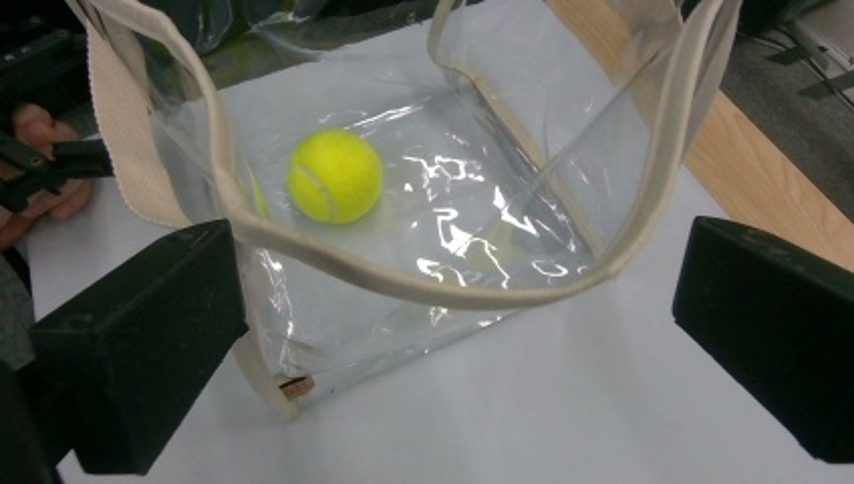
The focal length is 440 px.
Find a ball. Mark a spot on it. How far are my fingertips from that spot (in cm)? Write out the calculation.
Where the fingertips would meet: at (460, 267), depth: about 11.2 cm
Ball: at (335, 174), depth: about 29.7 cm
Forward = object depth - fingertip depth = 29.7 - 11.2 = 18.5 cm
Right of the fingertips: about -7.0 cm
Down from the fingertips: about -5.2 cm
Straight-line distance = sqrt(forward^2 + right^2 + down^2) = sqrt(18.5^2 + (-7.0)^2 + (-5.2)^2) = 20.5 cm
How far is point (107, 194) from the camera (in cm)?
35.2
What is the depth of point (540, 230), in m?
0.331
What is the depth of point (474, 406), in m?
0.285
